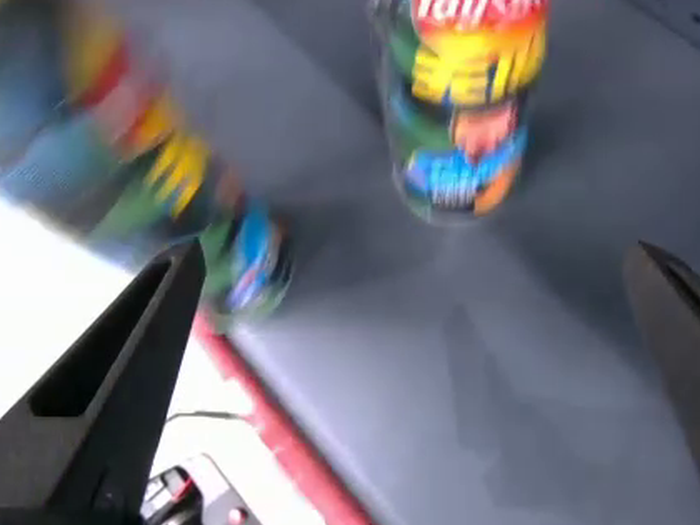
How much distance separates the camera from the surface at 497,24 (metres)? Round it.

Roughly 0.14 m.

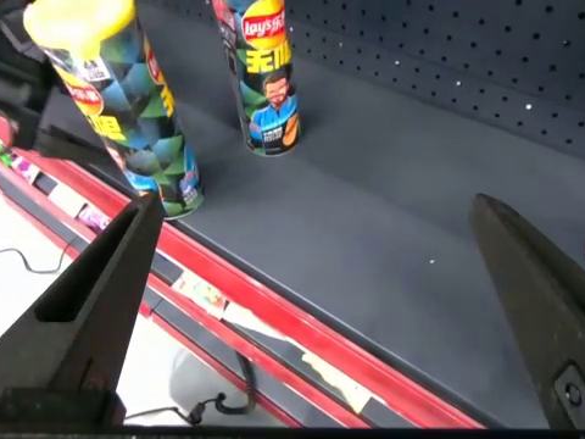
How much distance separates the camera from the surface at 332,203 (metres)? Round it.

Roughly 0.41 m.

